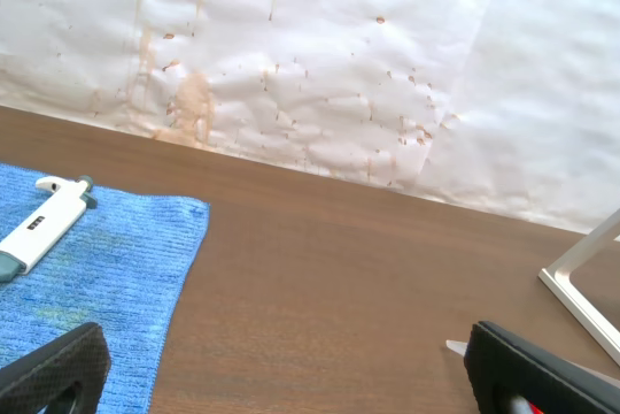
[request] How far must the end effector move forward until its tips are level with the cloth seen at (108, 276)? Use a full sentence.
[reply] The axial distance from the jaws to the cloth seen at (108, 276) is 0.180m.
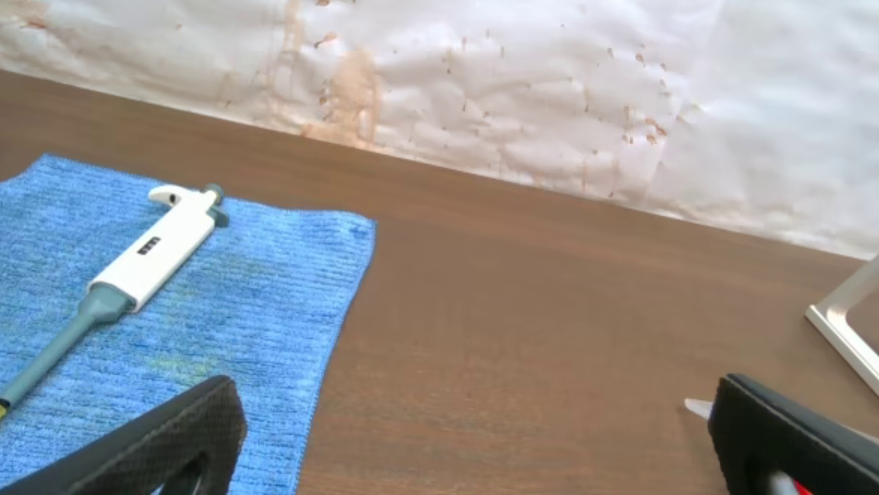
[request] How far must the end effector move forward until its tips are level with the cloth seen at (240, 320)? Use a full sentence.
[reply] The axial distance from the jaws to the cloth seen at (240, 320) is 0.175m.
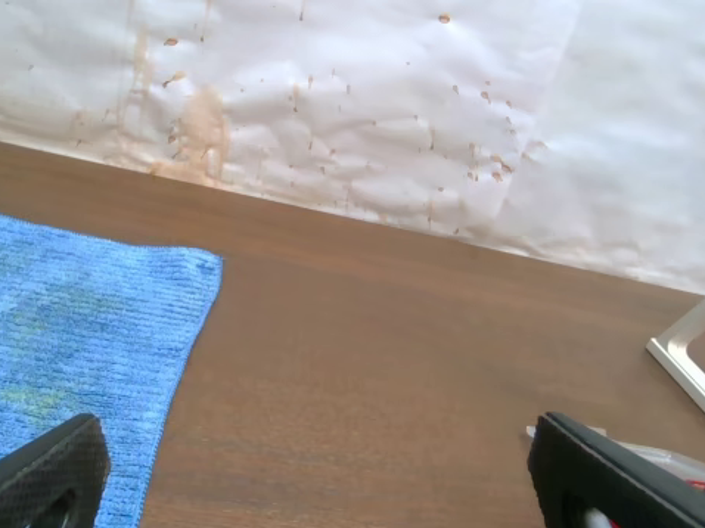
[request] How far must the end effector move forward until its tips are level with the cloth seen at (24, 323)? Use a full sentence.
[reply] The axial distance from the jaws to the cloth seen at (24, 323) is 0.192m.
